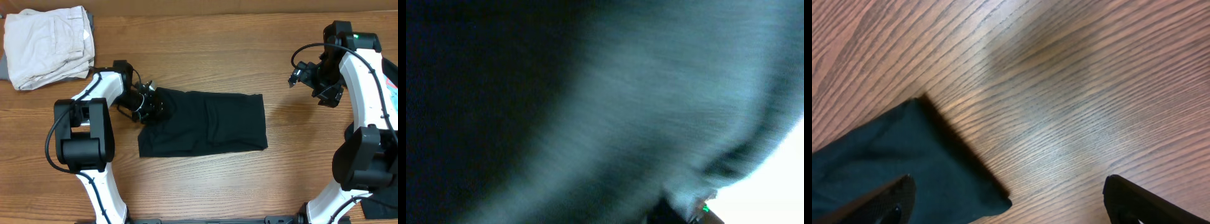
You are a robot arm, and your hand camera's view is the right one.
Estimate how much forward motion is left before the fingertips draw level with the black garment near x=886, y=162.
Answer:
14.5 cm.
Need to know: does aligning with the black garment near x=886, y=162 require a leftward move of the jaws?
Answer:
Yep.
